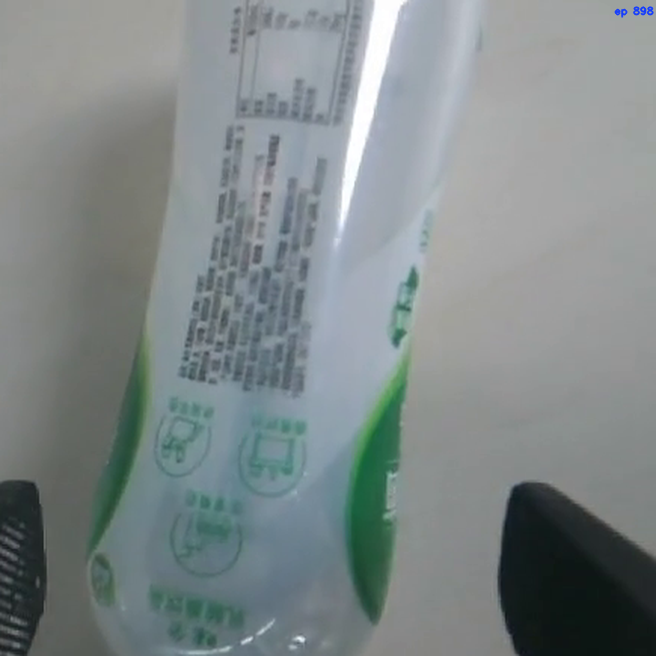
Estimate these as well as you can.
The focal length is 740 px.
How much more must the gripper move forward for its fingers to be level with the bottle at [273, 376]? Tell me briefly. 1.9 cm.
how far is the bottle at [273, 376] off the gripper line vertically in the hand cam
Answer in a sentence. Offset is 2.0 cm up.
